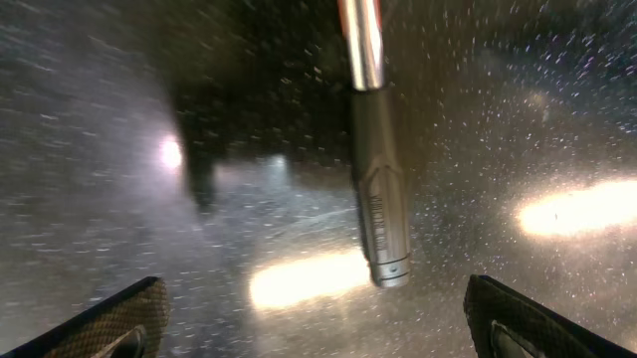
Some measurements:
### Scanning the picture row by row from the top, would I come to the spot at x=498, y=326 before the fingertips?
no

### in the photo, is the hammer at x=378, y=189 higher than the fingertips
yes

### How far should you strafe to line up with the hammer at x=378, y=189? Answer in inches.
right: 0.9

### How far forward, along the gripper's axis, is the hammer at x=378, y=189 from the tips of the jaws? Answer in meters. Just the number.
0.039

